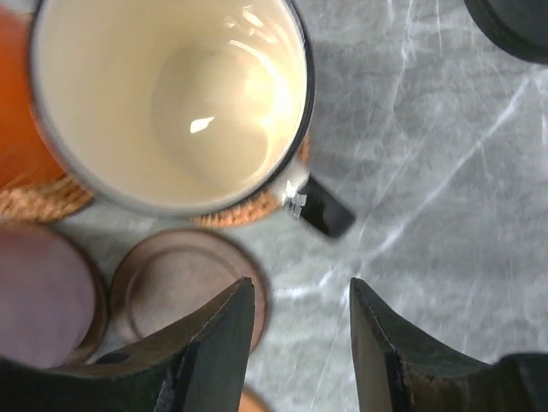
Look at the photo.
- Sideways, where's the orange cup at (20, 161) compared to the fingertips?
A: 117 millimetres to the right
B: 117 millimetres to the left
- B: 117 millimetres to the left
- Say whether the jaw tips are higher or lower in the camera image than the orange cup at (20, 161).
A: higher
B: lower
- B: lower
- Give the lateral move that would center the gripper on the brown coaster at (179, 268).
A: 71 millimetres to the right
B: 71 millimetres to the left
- B: 71 millimetres to the left
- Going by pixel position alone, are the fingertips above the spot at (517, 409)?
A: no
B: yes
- B: yes
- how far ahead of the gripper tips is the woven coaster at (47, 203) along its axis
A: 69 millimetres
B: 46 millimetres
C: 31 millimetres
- A: 69 millimetres
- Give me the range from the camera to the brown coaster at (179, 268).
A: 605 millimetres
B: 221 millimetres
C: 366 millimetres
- B: 221 millimetres
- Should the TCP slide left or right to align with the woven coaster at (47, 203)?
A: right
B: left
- B: left
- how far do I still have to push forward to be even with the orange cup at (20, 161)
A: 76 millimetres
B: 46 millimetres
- B: 46 millimetres
